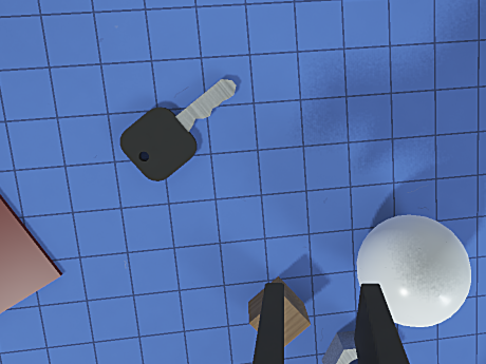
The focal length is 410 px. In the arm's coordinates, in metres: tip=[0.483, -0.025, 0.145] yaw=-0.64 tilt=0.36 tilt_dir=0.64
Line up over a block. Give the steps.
Block: at (292, 312)
Spot straight below the gripper: (290, 233)
Error right in the image ≈ -0.001 m
Error up in the image ≈ -0.027 m
Image right, in the arm's axes = (cos(yaw), sin(yaw)) = (cos(-0.64), sin(-0.64)) = (0.802, -0.597)
Image up, in the arm's axes = (-sin(yaw), cos(yaw)) = (0.597, 0.802)
Move = error right × image right + error up × image up = -0.001 × (0.802, -0.597) + (-0.027) × (0.597, 0.802) = (-0.017, -0.021) m
Target = tip + move = (0.483, -0.025) + (-0.017, -0.021) = (0.466, -0.046) m
Length of the move = √((-0.017)² + (-0.021)²) = 0.027 m
Lined up before moving (within 0.02 m)? 0.027 ≥ 0.02, so no
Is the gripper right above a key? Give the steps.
Key: at (170, 134)
Spot straight below the gripper: (290, 233)
Error right in the image ≈ -0.048 m
Error up in the image ≈ 0.044 m
Image right, in the arm's axes = (cos(yaw), sin(yaw)) = (cos(-0.64), sin(-0.64)) = (0.802, -0.597)
Image up, in the arm's axes = (-sin(yaw), cos(yaw)) = (0.597, 0.802)
Move = error right × image right + error up × image up = -0.048 × (0.802, -0.597) + 0.044 × (0.597, 0.802) = (-0.012, 0.064) m
Target = tip + move = (0.483, -0.025) + (-0.012, 0.064) = (0.471, 0.039) m
Length of the move = √((-0.012)² + 0.064²) = 0.065 m
Lined up (within 0.02 m)? 0.065 ≥ 0.02, so no
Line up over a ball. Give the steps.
Ball: at (416, 269)
Spot straight below the gripper: (290, 233)
Error right in the image ≈ 0.039 m
Error up in the image ≈ -0.001 m
Image right, in the arm's axes = (cos(yaw), sin(yaw)) = (cos(-0.64), sin(-0.64)) = (0.802, -0.597)
Image up, in the arm's axes = (-sin(yaw), cos(yaw)) = (0.597, 0.802)
Move = error right × image right + error up × image up = 0.039 × (0.802, -0.597) + (-0.001) × (0.597, 0.802) = (0.031, -0.024) m
Target = tip + move = (0.483, -0.025) + (0.031, -0.024) = (0.514, -0.049) m
Length of the move = √(0.031² + (-0.024)²) = 0.039 m
Lined up before moving (within 0.02 m)? 0.039 ≥ 0.02, so no
